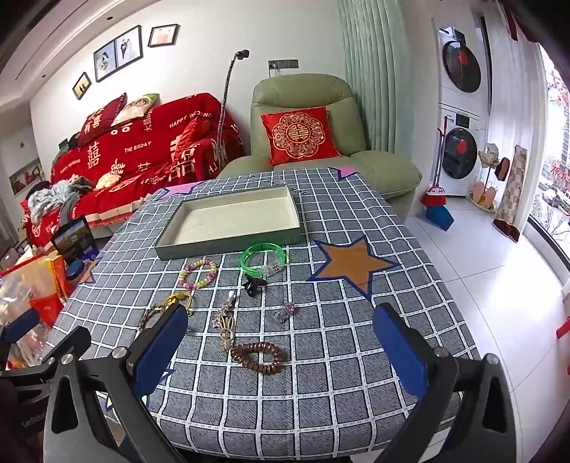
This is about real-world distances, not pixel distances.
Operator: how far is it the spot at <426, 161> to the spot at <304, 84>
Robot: 96.9 cm
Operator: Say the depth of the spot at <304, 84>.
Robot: 119.2 cm
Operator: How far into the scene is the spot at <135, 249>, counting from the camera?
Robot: 44.4 cm
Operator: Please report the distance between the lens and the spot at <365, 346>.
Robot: 23.0 cm
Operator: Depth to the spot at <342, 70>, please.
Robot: 142.2 cm
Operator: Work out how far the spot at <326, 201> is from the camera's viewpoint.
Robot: 52.9 cm
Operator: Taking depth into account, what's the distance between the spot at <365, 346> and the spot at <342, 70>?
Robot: 208.0 cm
